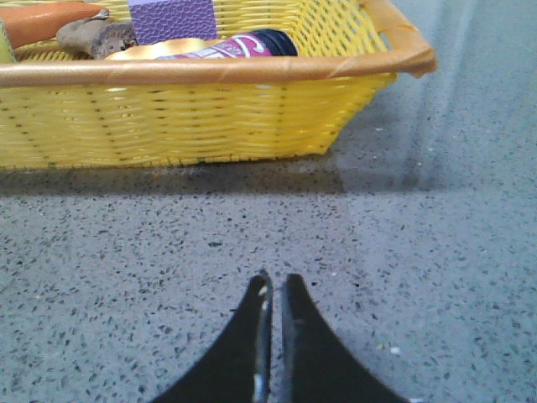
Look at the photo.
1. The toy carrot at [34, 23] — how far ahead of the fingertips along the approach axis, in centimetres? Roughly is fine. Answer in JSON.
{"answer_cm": 29}
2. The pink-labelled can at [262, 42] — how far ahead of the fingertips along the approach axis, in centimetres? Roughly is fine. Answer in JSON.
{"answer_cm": 15}
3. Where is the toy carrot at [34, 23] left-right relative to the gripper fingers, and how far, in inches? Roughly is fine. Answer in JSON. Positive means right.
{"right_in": -8}
